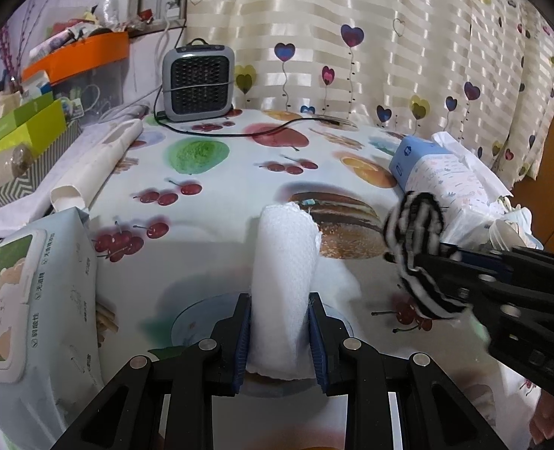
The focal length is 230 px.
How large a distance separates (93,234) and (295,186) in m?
0.20

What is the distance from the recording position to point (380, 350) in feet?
0.39

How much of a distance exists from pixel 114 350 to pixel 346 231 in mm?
197

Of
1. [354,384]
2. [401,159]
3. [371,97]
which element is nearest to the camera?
[354,384]

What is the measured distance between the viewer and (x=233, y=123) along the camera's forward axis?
34.7 cm

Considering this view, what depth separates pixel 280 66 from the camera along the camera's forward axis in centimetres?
42.7

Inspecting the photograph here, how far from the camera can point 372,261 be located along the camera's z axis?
17.2 cm

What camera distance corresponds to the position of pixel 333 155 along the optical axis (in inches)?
11.80

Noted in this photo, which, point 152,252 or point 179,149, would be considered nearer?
point 152,252

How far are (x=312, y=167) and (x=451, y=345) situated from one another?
233 millimetres

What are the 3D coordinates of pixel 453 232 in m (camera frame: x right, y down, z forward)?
(0.168, 0.004, 0.174)

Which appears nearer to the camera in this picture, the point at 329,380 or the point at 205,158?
the point at 329,380

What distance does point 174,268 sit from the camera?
147mm

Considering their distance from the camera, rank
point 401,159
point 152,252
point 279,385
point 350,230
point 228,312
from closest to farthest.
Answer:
1. point 279,385
2. point 228,312
3. point 152,252
4. point 350,230
5. point 401,159

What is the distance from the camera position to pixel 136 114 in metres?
0.43

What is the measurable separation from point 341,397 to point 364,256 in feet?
0.36

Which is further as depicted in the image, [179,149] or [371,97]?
[371,97]

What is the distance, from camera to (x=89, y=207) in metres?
0.18

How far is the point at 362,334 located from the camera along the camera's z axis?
0.421ft

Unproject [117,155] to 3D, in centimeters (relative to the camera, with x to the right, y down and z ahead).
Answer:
(-19.6, -9.0, 22.8)

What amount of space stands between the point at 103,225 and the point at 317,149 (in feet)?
0.90

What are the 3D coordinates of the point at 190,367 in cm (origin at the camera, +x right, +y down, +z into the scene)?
(-2.9, 4.6, 6.2)

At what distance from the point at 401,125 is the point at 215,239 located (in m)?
0.65
